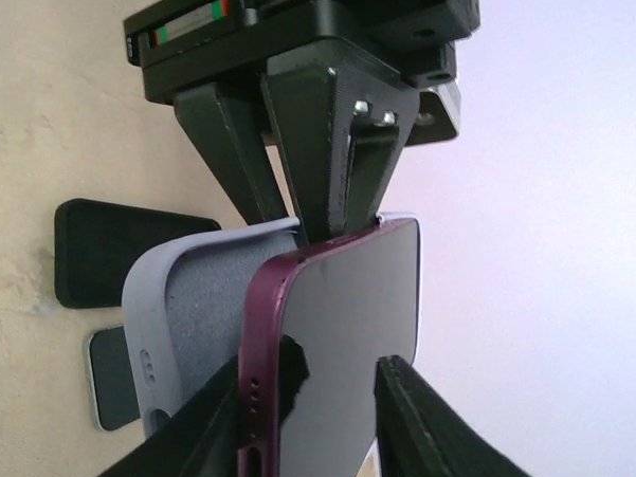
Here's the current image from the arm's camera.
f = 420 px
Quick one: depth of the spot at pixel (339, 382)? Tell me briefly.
106 mm from the camera.
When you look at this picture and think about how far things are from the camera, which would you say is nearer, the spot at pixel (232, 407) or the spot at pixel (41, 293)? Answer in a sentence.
That would be the spot at pixel (232, 407).
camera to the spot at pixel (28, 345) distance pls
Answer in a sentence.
That's 254 mm.
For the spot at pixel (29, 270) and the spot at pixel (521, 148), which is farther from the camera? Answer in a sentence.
The spot at pixel (521, 148) is further away.
